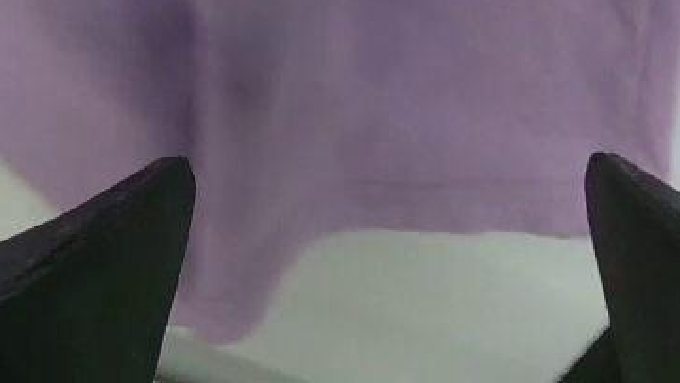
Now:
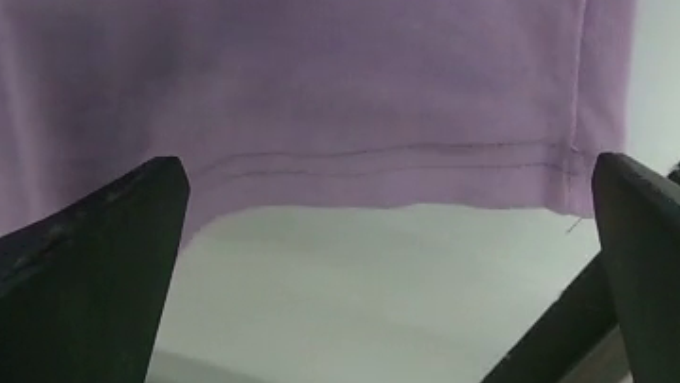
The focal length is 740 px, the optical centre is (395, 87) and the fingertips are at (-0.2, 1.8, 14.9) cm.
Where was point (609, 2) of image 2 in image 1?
[660, 66]
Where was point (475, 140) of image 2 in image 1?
[544, 176]
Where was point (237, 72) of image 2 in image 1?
[359, 111]
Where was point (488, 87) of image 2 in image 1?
[557, 132]
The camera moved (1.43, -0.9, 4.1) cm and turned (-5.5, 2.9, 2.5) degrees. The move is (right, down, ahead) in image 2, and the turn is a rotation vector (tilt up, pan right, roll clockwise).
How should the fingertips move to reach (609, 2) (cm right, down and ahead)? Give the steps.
In image 1: (660, 66)
Lens distortion: small
Without the rotation = (660, 66) rotated by (5.5, -2.9, -2.5) degrees = (618, -15)
Disparity in y = -15 - 2 = -17 px
Pixels from centre = -15 - 87 = -102 px
Depth = (focal length · move down - pixels from centre · move ahead) / disparity = (740 · (-0.9) - (-102) · 4.1) / (-17) = (-666 - (-418.2)) / (-17) = -247.8 / (-17) = 14.6 cm
Right of the camera = (x - centre x) · depth / focal length = (609 - 395) · 14.6 / 740 = 4.2 cm
Down from the camera = (y - centre y) · depth / focal length = (2 - 87) · 14.6 / 740 = -1.7 cm
From the fingertips = (right, down, depth) - fingertips = (4.2, -1.7, 14.6) - (-0.2, 1.8, 14.9) = (4.4, -3.5, -0.3) cm
Between the fingers? no
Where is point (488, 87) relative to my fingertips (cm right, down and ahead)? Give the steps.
In image 1: (557, 132)
Lens distortion: small
Without the rotation = (557, 132) rotated by (5.5, -2.9, -2.5) degrees = (518, 55)
Disparity in y = 55 - 87 = -32 px
Pixels from centre = 55 - 87 = -32 px
Depth = (focal length · move down - pixels from centre · move ahead) / disparity = (740 · (-0.9) - (-32) · 4.1) / (-32) = (-666 - (-131.2)) / (-32) = -534.8 / (-32) = 16.7 cm
Right of the camera = (x - centre x) · depth / focal length = (488 - 395) · 16.7 / 740 = 2.1 cm
Down from the camera = (y - centre y) · depth / focal length = (87 - 87) · 16.7 / 740 = 0.0 cm
From the fingertips = (right, down, depth) - fingertips = (2.1, 0.0, 16.7) - (-0.2, 1.8, 14.9) = (2.3, -1.8, 1.8) cm
Between the fingers? no
